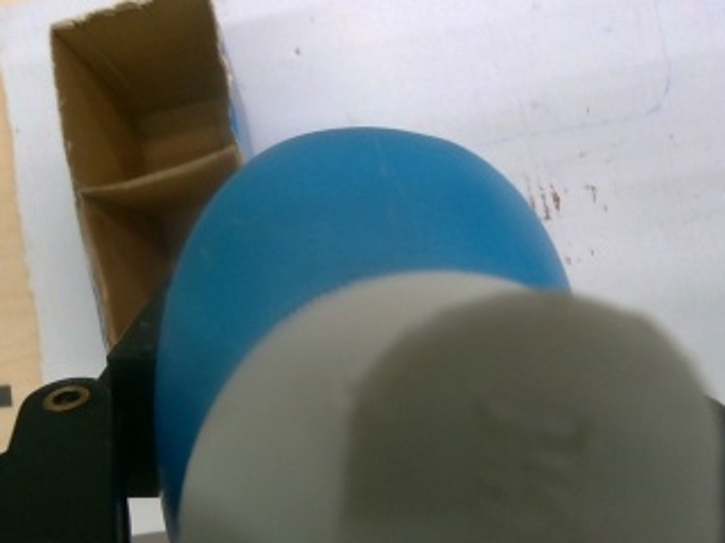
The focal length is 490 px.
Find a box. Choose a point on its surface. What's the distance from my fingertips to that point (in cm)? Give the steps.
Where the fingertips would meet: pixel (332, 304), depth ~ 11.4 cm
Box: pixel (139, 62), depth ~ 35.1 cm
Ahead = object depth - fingertip depth = 35.1 - 11.4 = 23.7 cm
Right of the fingertips ~ -11.8 cm
Down from the fingertips ~ -15.8 cm
Distance = sqrt(ahead**2 + right**2 + down**2) = sqrt(23.7**2 + (-11.8)**2 + (-15.8)**2) = 30.8 cm
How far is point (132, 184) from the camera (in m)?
0.29
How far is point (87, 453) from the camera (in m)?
0.07
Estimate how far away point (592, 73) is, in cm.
43.7
